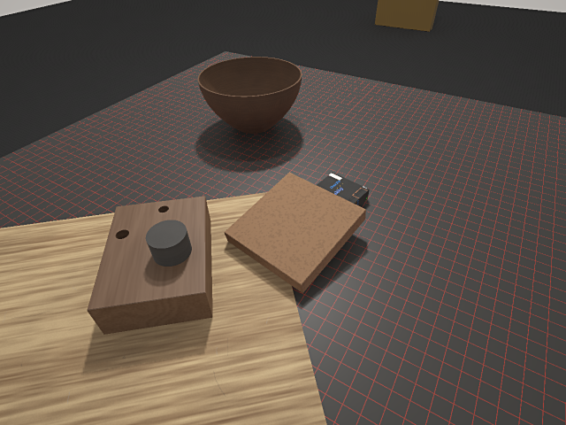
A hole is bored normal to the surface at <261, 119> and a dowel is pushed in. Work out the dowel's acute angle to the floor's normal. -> About 60°
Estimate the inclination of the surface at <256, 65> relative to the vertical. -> About 10°
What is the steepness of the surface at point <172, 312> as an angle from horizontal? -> About 90°
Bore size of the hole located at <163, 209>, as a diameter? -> About 10 millimetres
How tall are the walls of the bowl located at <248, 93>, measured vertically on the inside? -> About 74 millimetres
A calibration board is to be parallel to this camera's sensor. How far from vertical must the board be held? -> About 42°
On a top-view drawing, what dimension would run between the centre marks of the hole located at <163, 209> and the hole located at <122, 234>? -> About 44 millimetres
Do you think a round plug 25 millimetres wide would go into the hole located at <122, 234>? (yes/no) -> No
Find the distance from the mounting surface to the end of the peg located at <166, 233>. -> About 22 millimetres
